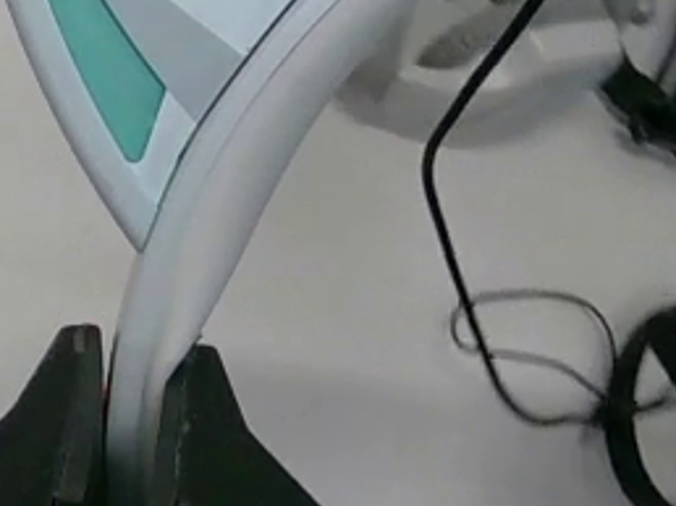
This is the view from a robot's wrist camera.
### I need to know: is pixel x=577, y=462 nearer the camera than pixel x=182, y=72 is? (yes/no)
No.

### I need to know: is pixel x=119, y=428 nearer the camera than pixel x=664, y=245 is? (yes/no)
Yes.

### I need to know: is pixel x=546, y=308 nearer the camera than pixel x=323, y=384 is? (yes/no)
No.

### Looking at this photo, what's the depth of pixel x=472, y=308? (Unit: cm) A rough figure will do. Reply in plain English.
In camera coordinates, pixel x=472, y=308 has a depth of 63 cm.

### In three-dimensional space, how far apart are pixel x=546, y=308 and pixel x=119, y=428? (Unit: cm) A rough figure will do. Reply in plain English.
Taking depth into account, pixel x=546, y=308 and pixel x=119, y=428 are 56 cm apart.

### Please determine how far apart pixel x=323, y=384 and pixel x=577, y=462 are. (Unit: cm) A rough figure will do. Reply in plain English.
A string stretched from pixel x=323, y=384 to pixel x=577, y=462 would measure 18 cm.

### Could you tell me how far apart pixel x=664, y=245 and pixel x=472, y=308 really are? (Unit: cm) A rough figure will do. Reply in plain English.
Straight-line distance, pixel x=664, y=245 to pixel x=472, y=308: 16 cm.

